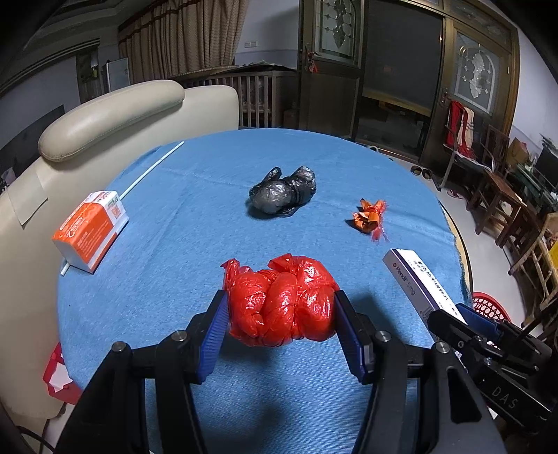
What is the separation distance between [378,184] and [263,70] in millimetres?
1884

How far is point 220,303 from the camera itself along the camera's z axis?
4.05 inches

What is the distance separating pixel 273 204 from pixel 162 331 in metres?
0.23

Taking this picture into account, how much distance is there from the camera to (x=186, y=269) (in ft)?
0.88

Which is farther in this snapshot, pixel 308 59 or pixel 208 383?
pixel 308 59

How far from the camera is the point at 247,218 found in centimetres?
34.4

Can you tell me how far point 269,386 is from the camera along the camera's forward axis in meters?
0.17

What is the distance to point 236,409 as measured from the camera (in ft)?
0.49

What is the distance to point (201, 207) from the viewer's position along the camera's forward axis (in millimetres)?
365

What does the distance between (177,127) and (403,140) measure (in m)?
2.73

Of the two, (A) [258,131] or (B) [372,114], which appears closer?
(A) [258,131]

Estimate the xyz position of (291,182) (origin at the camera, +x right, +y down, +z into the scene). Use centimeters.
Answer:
(2.1, -9.3, 33.9)

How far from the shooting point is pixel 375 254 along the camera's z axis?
291 mm

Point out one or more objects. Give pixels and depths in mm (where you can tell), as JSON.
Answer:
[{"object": "sofa", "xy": [105, 115]}, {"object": "red bag", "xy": [281, 302], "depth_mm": 104}, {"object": "blue cloth", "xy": [195, 196], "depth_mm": 392}, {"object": "orange box", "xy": [89, 229]}]

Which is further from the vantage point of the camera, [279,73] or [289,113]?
[289,113]

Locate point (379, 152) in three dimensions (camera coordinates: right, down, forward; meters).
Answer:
(1.254, -1.082, 2.287)

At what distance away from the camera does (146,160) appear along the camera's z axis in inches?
21.20

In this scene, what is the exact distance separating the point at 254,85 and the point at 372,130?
1.60m
